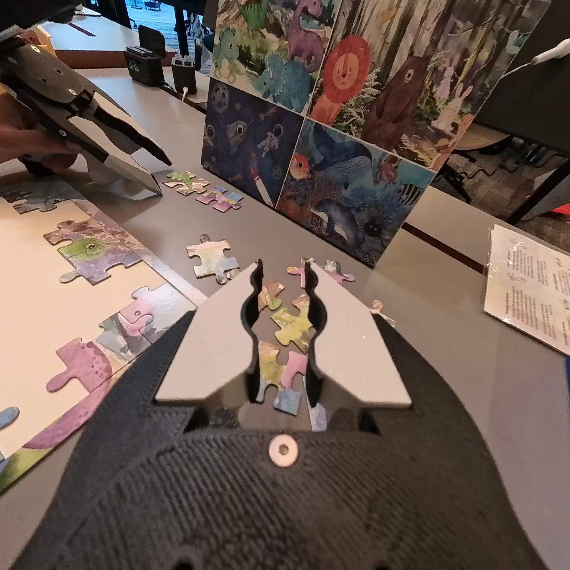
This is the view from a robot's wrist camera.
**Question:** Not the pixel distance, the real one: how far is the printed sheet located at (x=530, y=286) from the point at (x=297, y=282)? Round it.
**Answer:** ~0.30 m.

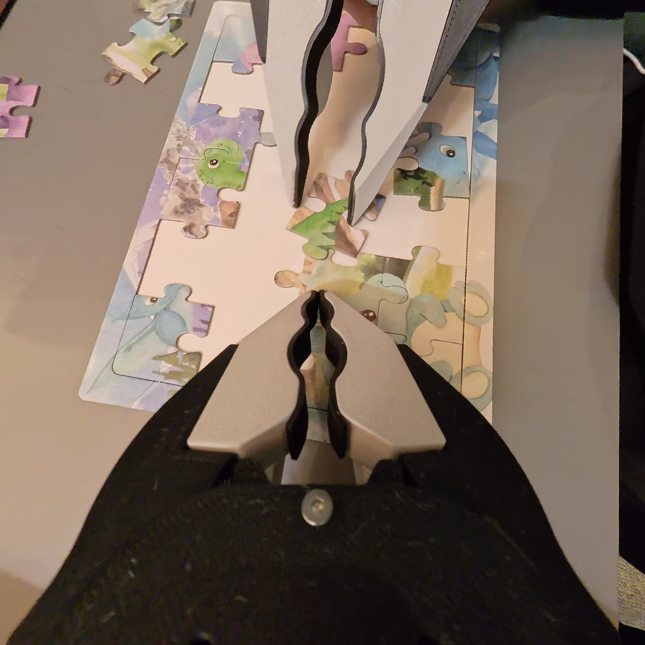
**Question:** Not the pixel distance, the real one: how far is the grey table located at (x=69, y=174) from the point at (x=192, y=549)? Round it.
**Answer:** ~0.24 m.

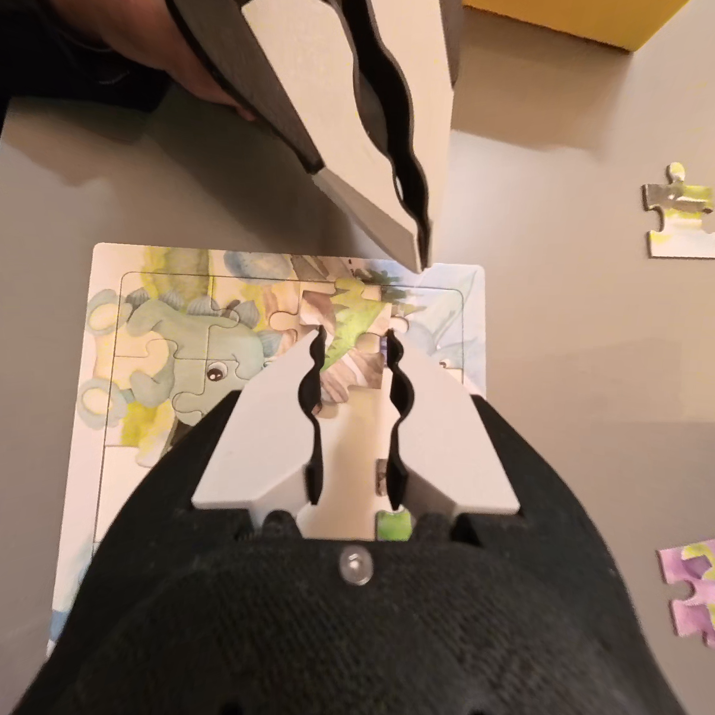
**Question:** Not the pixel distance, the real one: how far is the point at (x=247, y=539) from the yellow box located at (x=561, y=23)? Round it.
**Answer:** ~0.32 m.

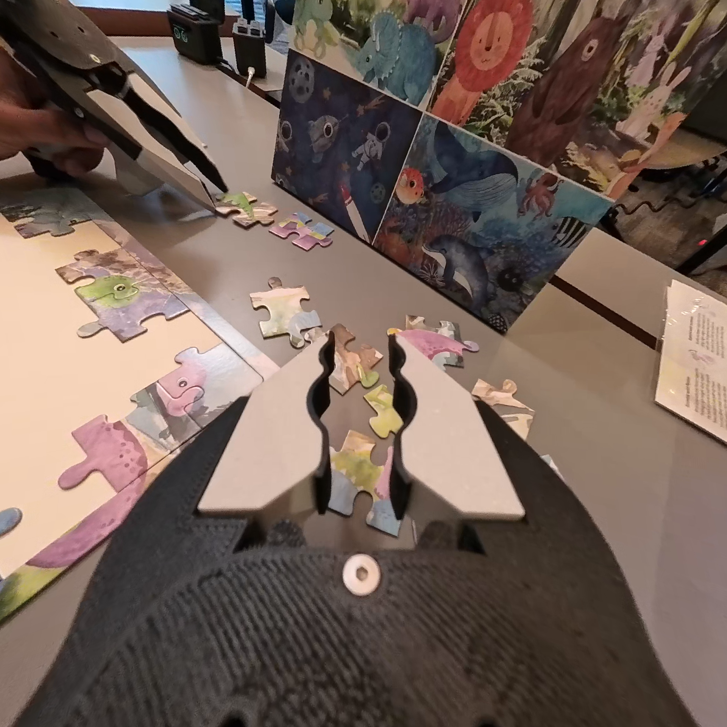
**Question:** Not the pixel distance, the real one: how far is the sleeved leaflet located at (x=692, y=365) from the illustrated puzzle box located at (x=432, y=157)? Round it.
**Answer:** ~0.30 m.

